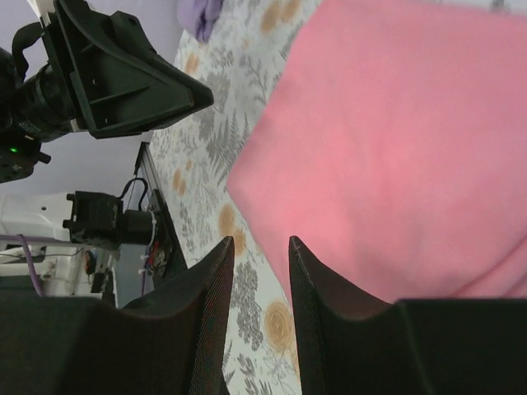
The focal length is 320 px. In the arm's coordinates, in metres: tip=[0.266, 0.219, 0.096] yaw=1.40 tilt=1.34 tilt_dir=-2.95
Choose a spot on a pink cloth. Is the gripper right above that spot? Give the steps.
Pink cloth: pixel (383, 155)
Spot straight below the gripper: (362, 252)
Error right in the image ≈ 0.018 m
Error up in the image ≈ 0.055 m
Image right, in the arm's axes = (cos(yaw), sin(yaw)) = (cos(1.40), sin(1.40)) = (0.170, 0.985)
Image up, in the arm's axes = (-sin(yaw), cos(yaw)) = (-0.985, 0.170)
Move = error right × image right + error up × image up = 0.018 × (0.170, 0.985) + 0.055 × (-0.985, 0.170) = (-0.051, 0.027) m
New position = tip + move = (0.266, 0.219) + (-0.051, 0.027) = (0.215, 0.246) m
Length of the move = √((-0.051)² + 0.027²) = 0.058 m
Lined up (within 0.02 m)? 0.058 ≥ 0.02, so no
